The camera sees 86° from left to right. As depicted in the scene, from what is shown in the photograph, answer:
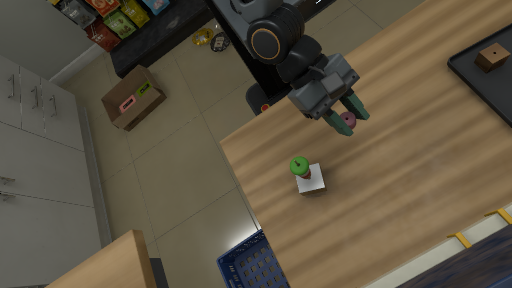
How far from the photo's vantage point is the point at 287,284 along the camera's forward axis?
130.9 cm

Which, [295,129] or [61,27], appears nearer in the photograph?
[295,129]

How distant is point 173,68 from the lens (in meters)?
2.143

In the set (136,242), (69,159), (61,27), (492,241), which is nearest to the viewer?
(136,242)

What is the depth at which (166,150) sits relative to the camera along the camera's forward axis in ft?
6.156

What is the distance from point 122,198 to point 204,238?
0.713m

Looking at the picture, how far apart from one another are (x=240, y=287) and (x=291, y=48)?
131.1cm

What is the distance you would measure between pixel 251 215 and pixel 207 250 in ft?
1.030

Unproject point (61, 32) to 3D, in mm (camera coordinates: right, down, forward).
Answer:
(-1631, -935, 2308)

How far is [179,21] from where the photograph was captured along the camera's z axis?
2.087m

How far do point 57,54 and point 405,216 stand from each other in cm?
293.4

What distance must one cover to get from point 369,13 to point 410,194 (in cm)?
148.7

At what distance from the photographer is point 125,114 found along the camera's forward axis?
6.358ft

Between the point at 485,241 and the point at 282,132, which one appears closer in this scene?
the point at 485,241

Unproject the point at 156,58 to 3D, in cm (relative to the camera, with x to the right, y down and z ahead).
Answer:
(-80.5, -69.1, 222.7)

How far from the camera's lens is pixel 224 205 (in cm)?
157.5

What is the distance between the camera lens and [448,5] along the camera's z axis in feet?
2.166

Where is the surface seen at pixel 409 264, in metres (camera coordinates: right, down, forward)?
(0.143, 0.112, 0.256)

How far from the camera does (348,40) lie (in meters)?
1.662

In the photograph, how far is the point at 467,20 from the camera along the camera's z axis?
631mm

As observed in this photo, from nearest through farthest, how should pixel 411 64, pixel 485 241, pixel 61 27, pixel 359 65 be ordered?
pixel 485 241 < pixel 411 64 < pixel 359 65 < pixel 61 27

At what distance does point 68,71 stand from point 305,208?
2824 millimetres

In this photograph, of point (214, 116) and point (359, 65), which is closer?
point (359, 65)
